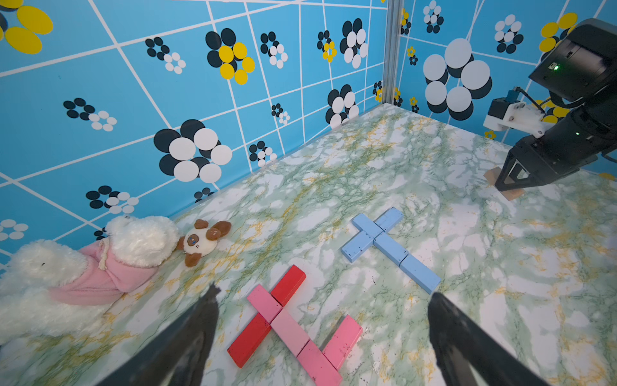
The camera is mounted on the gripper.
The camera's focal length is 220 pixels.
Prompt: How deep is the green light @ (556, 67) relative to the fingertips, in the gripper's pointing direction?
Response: 8.7 in

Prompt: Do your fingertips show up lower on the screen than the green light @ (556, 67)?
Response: yes

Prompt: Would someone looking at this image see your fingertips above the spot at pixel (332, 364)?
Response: yes

